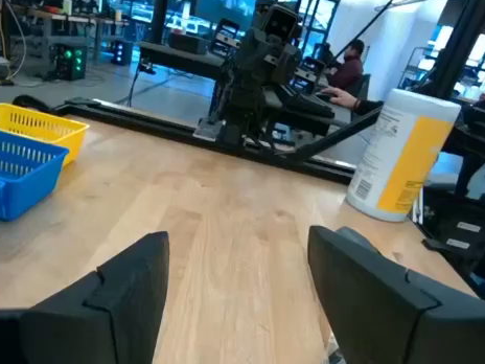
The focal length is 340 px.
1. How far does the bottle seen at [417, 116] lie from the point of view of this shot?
Around 52.1 cm.
